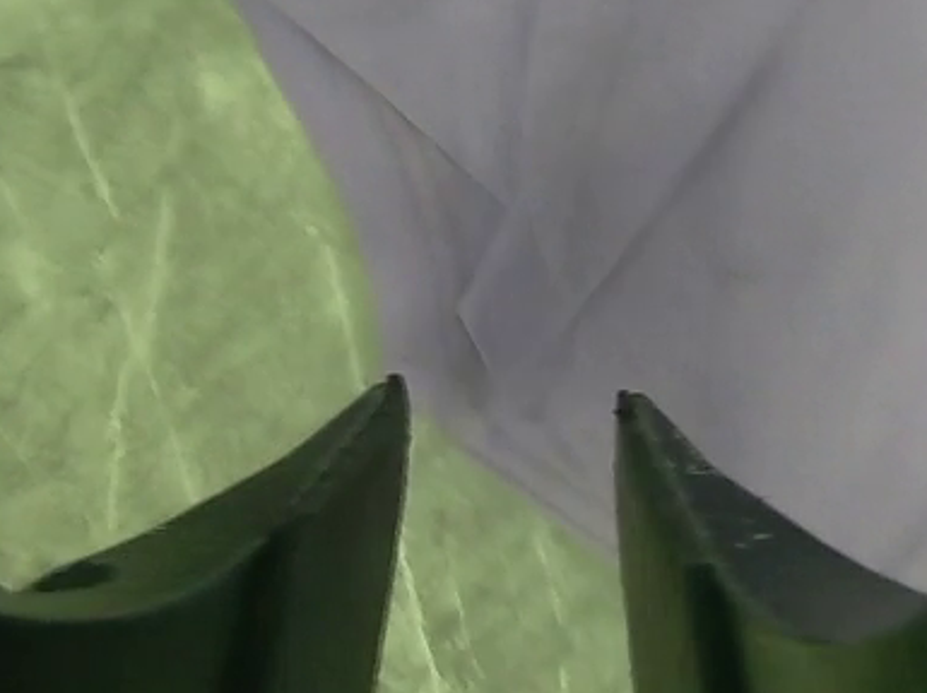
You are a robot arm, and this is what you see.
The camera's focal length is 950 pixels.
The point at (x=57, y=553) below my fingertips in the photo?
Yes.
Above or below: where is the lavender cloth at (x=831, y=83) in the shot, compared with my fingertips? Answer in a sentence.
In the shot, the lavender cloth at (x=831, y=83) is above the fingertips.
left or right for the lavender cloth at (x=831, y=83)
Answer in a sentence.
Relative to the gripper, the lavender cloth at (x=831, y=83) is on the right.
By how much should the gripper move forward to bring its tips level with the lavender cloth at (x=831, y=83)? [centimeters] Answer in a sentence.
The axial distance from the jaws to the lavender cloth at (x=831, y=83) is 9.4 cm.
